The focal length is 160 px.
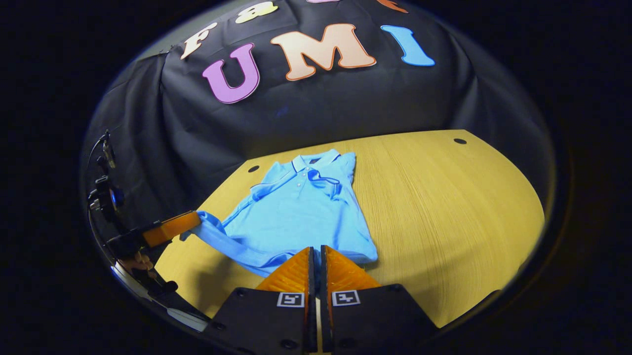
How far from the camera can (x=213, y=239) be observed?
0.190 m

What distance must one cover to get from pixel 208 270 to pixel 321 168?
442 mm

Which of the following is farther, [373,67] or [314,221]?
[373,67]

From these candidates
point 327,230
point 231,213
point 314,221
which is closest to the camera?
point 327,230

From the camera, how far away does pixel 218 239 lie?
19.4cm

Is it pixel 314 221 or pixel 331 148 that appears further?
pixel 331 148

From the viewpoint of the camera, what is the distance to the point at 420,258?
167 millimetres

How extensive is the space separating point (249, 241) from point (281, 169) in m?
0.307

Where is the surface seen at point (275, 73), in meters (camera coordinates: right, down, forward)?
(-0.167, -0.497, 0.476)

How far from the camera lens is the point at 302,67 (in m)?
0.458

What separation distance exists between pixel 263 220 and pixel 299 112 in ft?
1.620

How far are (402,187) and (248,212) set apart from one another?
37.5 cm

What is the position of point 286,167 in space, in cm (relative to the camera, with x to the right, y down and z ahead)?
(-10.5, -5.7, 54.3)

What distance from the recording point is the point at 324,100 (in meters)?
0.546

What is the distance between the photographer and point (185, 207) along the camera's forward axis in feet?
2.188

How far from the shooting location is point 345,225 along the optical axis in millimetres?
272

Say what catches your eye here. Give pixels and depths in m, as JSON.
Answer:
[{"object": "light blue polo shirt", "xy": [296, 212], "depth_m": 0.334}, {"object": "wooden table", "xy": [444, 207], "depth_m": 0.222}]

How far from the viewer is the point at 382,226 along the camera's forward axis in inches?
9.60
